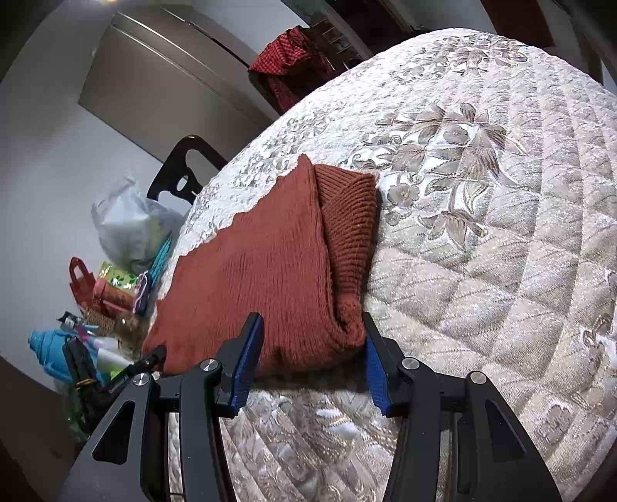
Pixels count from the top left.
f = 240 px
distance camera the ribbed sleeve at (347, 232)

Approx. 14.3cm

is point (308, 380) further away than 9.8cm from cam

Yes

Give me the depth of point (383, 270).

Approx. 13.0cm

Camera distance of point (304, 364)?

Approx. 11.8cm

